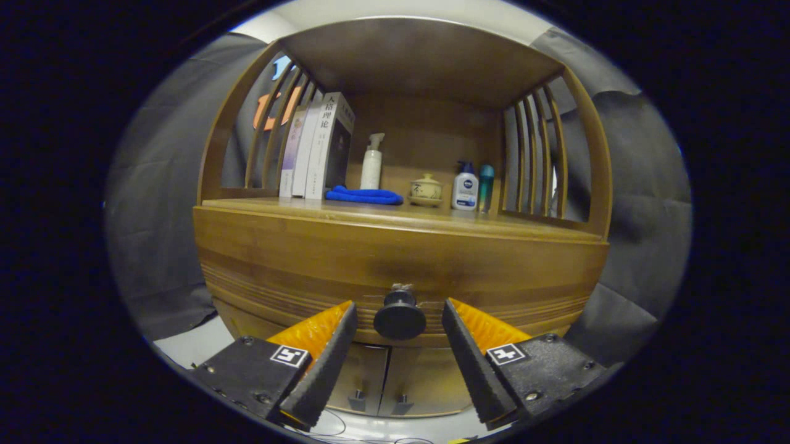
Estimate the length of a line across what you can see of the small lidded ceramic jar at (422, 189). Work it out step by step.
Actual size ≈ 6.8 cm
Opposite edges: (410, 188), (441, 191)
Apparent size = √((441 − 410)² + (191 − 188)²) = 31 px
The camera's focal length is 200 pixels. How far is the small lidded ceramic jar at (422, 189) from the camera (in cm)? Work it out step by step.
Distance from the camera = focal length × actual size / apparent size = 200 × 6.8 / 31 = 43.9 cm
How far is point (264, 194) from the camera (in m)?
0.30
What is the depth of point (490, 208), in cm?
50.0
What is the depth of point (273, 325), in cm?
16.1
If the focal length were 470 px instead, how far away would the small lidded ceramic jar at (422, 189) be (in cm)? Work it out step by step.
Distance from the camera = focal length × actual size / apparent size = 470 × 6.8 / 31 = 103.1 cm
